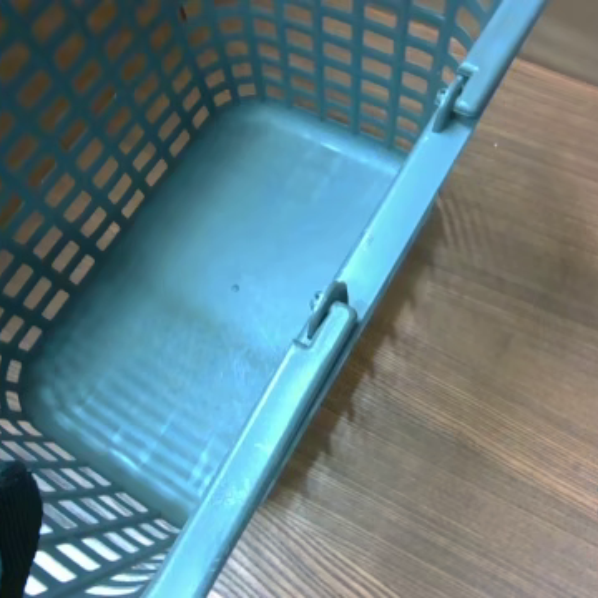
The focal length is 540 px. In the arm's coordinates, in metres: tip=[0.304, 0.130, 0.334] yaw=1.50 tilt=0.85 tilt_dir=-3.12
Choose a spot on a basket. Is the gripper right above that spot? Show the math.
Basket: pixel (115, 183)
Going straight down, the gripper lands at: (365, 515)
Error right in the image ≈ -0.201 m
Error up in the image ≈ 0.252 m
Image right, in the arm's axes = (cos(yaw), sin(yaw)) = (cos(1.50), sin(1.50)) = (0.071, 0.997)
Image up, in the arm's axes = (-sin(yaw), cos(yaw)) = (-0.997, 0.071)
Move = error right × image right + error up × image up = -0.201 × (0.071, 0.997) + 0.252 × (-0.997, 0.071) = (-0.266, -0.183) m
Goal = tip + move = (0.304, 0.130) + (-0.266, -0.183) = (0.038, -0.053) m
Length of the move = √((-0.266)² + (-0.183)²) = 0.323 m
Lined up (within 0.02 m)? 0.323 ≥ 0.02, so no
